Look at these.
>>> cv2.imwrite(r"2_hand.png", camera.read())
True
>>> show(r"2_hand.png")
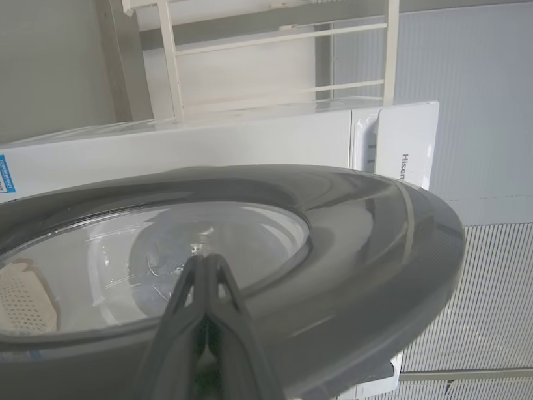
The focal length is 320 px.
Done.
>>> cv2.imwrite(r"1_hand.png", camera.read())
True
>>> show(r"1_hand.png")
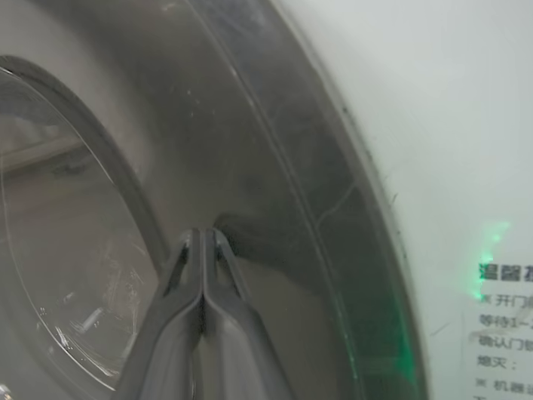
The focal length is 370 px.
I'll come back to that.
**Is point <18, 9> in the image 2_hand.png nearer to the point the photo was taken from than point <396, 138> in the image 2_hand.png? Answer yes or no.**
No.

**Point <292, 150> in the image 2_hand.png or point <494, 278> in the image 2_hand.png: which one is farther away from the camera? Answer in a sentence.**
As for point <292, 150> in the image 2_hand.png and point <494, 278> in the image 2_hand.png, the farther away is point <494, 278> in the image 2_hand.png.

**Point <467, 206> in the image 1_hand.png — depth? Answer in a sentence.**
Point <467, 206> in the image 1_hand.png appears at a camera distance of 9.3 centimeters.

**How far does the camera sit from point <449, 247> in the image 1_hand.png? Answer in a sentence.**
Point <449, 247> in the image 1_hand.png sits 9.2 centimeters from the camera.

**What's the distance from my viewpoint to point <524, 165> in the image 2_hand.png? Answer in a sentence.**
The camera sees point <524, 165> in the image 2_hand.png at a depth of 121.4 centimeters.

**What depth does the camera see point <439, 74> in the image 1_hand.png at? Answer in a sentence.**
Looking through the camera, point <439, 74> in the image 1_hand.png is about 9.2 centimeters away.

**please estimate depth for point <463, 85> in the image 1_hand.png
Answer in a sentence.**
The depth of point <463, 85> in the image 1_hand.png is 9.1 centimeters.

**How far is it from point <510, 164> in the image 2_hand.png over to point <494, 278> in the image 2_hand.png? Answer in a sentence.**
The vector from point <510, 164> in the image 2_hand.png to point <494, 278> in the image 2_hand.png has a length of 42.8 centimeters.

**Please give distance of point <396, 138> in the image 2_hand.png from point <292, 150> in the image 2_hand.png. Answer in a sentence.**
distance from point <396, 138> in the image 2_hand.png to point <292, 150> in the image 2_hand.png is roughly 14.0 centimeters

